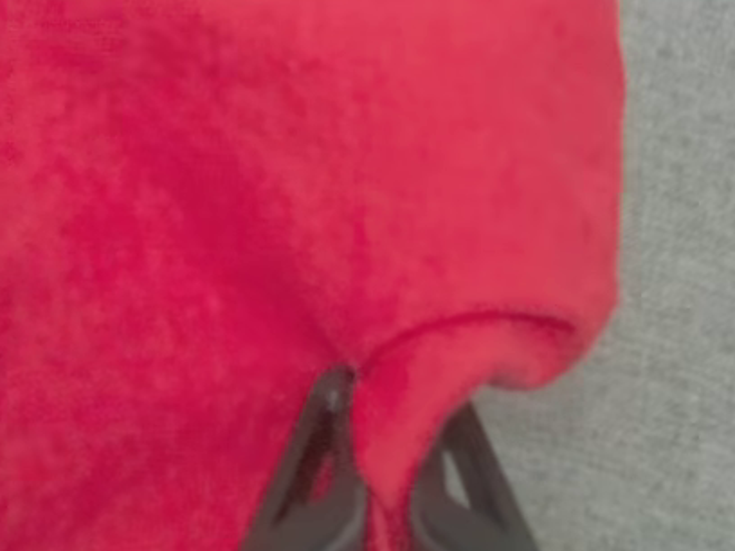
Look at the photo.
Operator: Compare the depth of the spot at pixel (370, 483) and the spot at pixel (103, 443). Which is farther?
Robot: The spot at pixel (103, 443) sits farther back.
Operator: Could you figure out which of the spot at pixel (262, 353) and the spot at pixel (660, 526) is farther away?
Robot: The spot at pixel (660, 526) is deeper.
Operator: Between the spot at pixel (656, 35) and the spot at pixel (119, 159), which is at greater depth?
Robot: The spot at pixel (656, 35) sits farther back.
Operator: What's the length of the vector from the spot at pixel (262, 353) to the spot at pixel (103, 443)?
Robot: It comes to 25 millimetres.
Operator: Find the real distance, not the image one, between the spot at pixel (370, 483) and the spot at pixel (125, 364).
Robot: Best guess: 54 millimetres.
